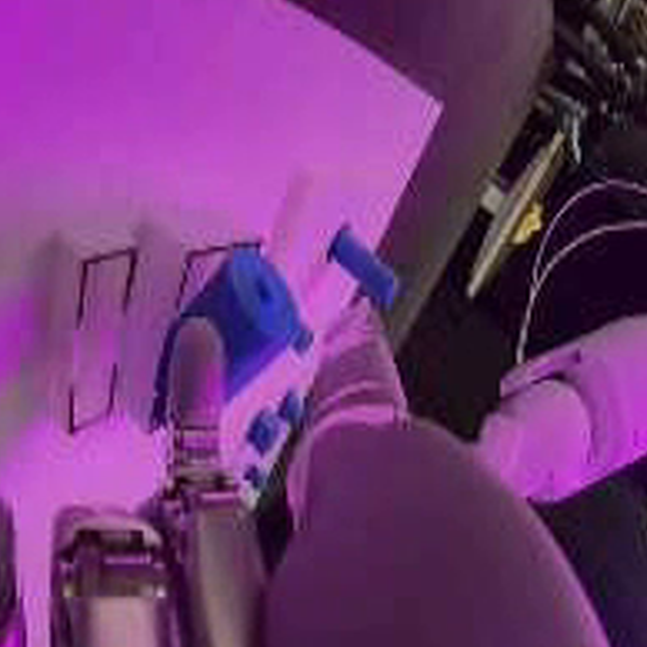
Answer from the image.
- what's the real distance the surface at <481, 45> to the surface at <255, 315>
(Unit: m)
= 0.297
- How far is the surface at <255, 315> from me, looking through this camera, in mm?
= 146
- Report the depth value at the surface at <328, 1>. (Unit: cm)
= 16.5
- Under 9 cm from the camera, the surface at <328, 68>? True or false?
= False
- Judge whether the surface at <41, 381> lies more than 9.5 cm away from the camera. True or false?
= True
